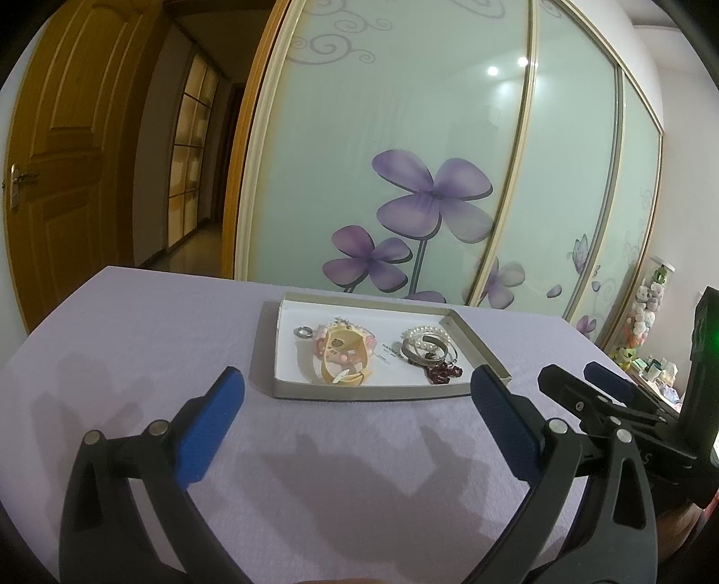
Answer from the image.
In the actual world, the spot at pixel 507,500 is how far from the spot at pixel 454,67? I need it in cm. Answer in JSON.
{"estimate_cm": 100.4}
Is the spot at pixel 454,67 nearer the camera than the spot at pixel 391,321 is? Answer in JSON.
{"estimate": false}
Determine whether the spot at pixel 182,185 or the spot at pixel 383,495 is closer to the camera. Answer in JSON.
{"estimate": "spot at pixel 383,495"}
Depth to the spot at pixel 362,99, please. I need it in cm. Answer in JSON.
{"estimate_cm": 62.5}
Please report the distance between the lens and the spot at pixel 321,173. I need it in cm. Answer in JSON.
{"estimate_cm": 70.5}
